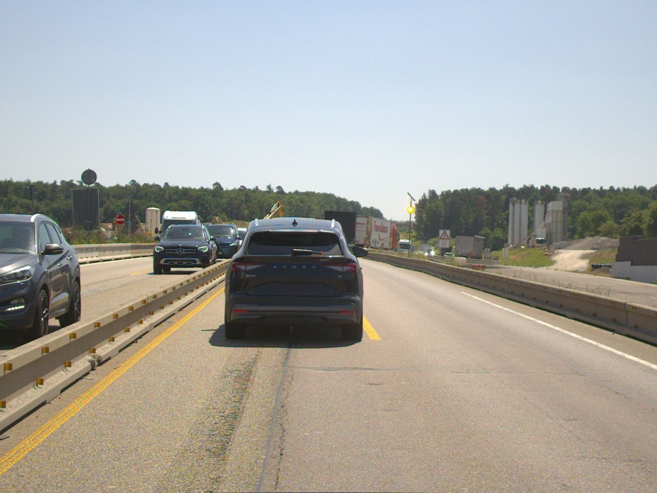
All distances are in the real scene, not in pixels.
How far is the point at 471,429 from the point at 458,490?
7.86 ft

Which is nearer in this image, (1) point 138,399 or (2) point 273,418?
(2) point 273,418

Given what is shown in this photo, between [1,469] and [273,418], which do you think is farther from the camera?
[273,418]

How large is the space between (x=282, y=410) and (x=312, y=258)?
565 cm

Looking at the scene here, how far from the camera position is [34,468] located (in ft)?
28.7

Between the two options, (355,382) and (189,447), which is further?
(355,382)

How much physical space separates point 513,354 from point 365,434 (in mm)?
6708

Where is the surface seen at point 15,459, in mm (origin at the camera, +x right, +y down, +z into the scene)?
(-2006, 1355, 9013)

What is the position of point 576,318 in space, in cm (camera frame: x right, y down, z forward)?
(451, 130, 2564)

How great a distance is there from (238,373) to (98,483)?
20.0 feet

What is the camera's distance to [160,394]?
41.8 ft

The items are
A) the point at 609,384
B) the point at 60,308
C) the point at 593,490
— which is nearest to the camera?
the point at 593,490

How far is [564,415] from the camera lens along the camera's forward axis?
38.1 ft

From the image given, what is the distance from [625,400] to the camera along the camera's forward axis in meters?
12.8

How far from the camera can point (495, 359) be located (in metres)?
16.5

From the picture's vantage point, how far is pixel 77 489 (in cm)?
804

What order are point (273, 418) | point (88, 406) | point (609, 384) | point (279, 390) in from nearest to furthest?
point (273, 418) < point (88, 406) < point (279, 390) < point (609, 384)

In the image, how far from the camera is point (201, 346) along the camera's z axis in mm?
17468

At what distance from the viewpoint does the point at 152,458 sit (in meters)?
9.15

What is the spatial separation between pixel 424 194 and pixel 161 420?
195ft

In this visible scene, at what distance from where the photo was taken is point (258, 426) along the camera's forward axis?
10.7 m

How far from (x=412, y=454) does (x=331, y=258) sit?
782 cm

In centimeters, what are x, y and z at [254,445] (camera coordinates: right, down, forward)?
(-51, 136, 970)
